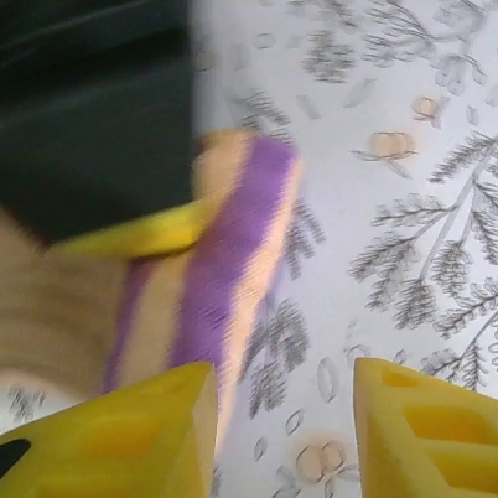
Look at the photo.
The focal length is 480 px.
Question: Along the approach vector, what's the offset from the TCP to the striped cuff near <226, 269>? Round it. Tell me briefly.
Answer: 3 cm.

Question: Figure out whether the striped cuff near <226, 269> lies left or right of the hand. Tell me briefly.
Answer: Left.

